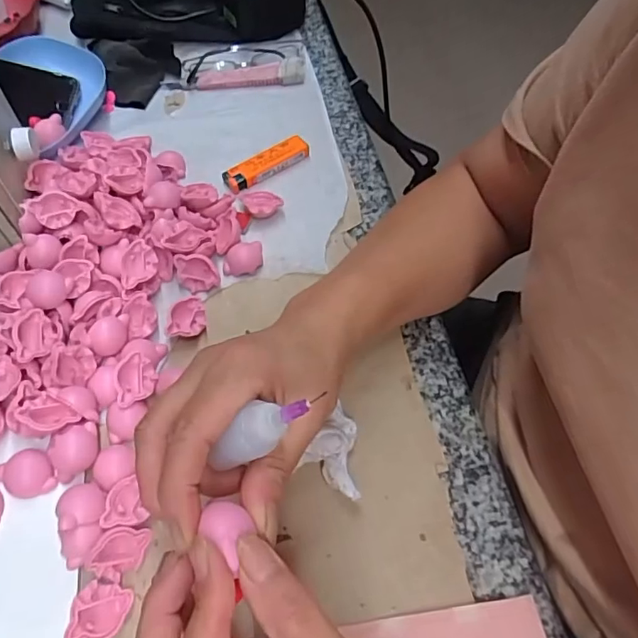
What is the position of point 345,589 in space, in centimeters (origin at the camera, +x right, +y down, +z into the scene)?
(1.3, 15.1, 32.0)

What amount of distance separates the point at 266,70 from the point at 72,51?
0.20 m

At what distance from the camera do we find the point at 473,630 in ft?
1.02

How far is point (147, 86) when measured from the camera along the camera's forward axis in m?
0.52

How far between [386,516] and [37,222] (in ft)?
1.05

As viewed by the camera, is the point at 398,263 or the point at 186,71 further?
the point at 186,71

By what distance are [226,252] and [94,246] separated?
0.10 metres

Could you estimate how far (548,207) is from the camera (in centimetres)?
29.3

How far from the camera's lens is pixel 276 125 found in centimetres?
50.3

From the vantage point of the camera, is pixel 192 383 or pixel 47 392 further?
pixel 47 392

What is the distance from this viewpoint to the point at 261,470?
23.9 cm

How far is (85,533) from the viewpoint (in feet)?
1.00

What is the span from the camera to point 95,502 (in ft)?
1.04

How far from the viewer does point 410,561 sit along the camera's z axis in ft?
1.08

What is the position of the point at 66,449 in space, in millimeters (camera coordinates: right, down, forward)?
(-158, 81, 324)

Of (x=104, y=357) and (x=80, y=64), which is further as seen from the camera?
(x=80, y=64)

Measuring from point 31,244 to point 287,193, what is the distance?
210 mm

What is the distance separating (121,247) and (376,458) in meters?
0.24

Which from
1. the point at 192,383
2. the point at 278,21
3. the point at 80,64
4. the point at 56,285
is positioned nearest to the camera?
the point at 192,383

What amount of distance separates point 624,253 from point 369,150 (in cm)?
27.7

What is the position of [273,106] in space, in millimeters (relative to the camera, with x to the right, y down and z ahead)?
(-46, -212, 515)

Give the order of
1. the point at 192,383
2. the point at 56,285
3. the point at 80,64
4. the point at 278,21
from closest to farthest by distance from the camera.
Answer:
the point at 192,383, the point at 56,285, the point at 80,64, the point at 278,21

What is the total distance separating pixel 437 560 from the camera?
330 millimetres
